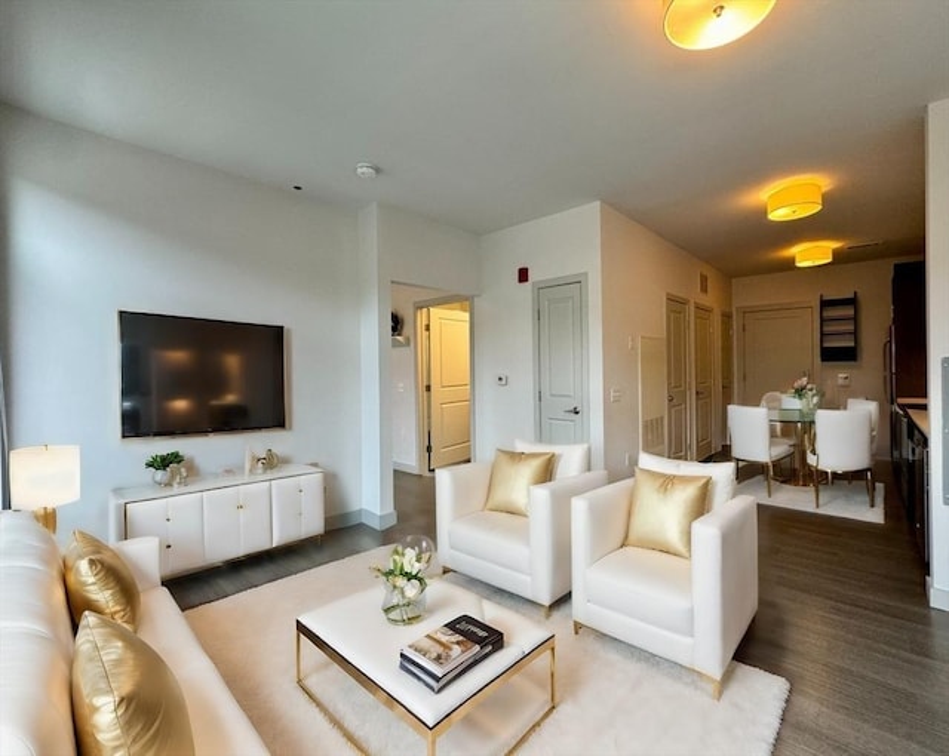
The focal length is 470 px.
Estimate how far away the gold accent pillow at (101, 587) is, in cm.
164.1
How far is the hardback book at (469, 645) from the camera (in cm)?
163.1
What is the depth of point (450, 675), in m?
1.542
